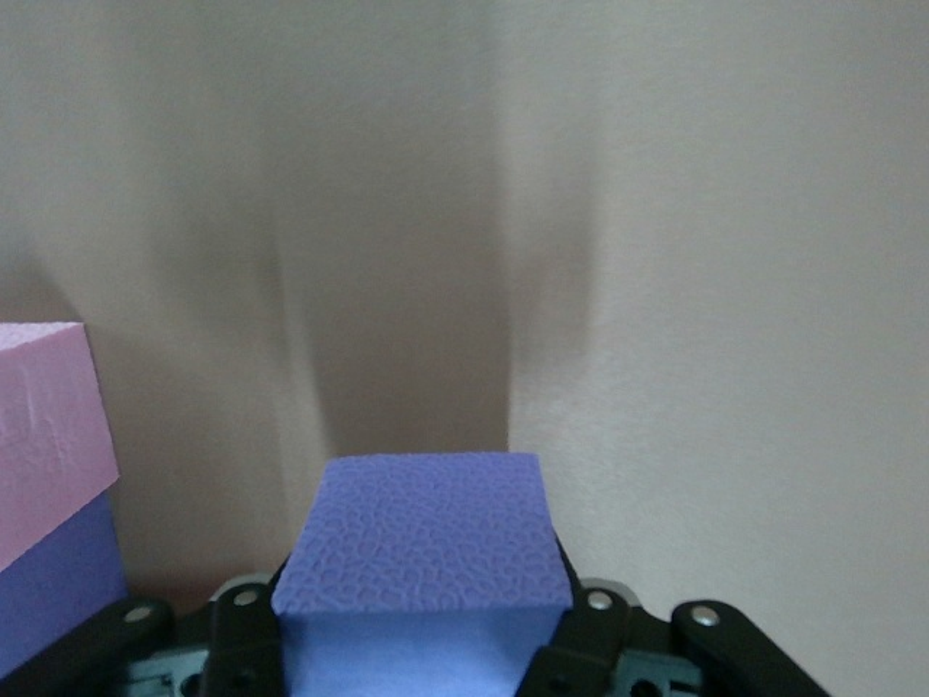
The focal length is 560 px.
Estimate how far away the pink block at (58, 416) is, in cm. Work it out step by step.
Physical size ≈ 6.7 cm
Opposite edges: (58, 323), (58, 524)
Size in pixels = 524 − 323 = 201 px
Depth = focal length × physical size / size in pixels = 560 × 6.7 / 201 = 18.7 cm
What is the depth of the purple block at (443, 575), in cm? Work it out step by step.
Physical size ≈ 5.7 cm
Opposite edges: (282, 575), (565, 575)
Size in pixels = 565 − 282 = 283 px
Depth = focal length × physical size / size in pixels = 560 × 5.7 / 283 = 11.3 cm
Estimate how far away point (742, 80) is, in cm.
16.3
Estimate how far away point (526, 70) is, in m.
0.165
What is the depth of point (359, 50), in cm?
16.5
